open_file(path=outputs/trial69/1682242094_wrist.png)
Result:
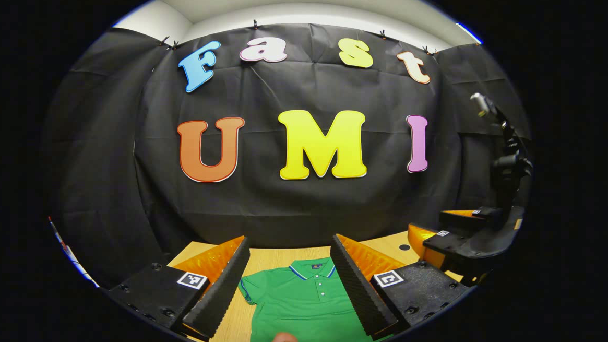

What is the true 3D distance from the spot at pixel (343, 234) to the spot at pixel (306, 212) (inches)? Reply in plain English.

8.2 in

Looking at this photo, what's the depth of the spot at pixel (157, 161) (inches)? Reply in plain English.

Close to 20.8 in.

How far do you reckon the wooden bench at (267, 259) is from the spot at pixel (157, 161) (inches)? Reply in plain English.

About 26.5 in, straight-line.

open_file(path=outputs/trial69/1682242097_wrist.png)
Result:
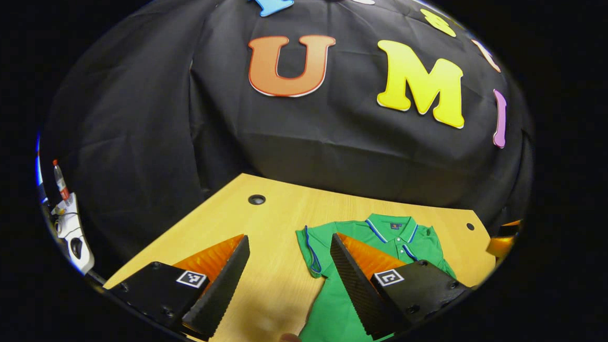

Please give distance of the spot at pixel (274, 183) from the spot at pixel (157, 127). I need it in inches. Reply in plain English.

That's roughly 20.2 in.

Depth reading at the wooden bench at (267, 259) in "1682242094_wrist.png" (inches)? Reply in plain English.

I'd say 21.5 in.

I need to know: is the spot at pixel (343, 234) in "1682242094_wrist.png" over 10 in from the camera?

Yes.

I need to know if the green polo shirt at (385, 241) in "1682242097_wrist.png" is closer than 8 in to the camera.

No.

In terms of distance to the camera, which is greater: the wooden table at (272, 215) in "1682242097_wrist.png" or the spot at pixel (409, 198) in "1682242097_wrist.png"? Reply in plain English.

The more distant is the spot at pixel (409, 198) in "1682242097_wrist.png".

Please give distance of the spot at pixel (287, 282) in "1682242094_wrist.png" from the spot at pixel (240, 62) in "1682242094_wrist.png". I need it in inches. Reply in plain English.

Around 39.2 in, point to point.

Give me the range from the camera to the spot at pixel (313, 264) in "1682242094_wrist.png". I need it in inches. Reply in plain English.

The camera is 20.4 in from the spot at pixel (313, 264) in "1682242094_wrist.png".

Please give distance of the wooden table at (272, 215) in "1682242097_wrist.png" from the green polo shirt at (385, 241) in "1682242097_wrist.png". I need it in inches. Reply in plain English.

Somewhere around 11.8 in.

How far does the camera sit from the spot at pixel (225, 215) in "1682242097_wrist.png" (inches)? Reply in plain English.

It's roughly 14.9 in from the lens.

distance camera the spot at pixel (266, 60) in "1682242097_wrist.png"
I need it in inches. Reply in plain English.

17.5 in.

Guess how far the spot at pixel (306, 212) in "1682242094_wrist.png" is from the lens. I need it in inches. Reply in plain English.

Roughly 24.8 in from the viewpoint.

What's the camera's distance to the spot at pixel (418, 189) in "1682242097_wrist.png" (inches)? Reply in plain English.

It's about 19.8 in away.

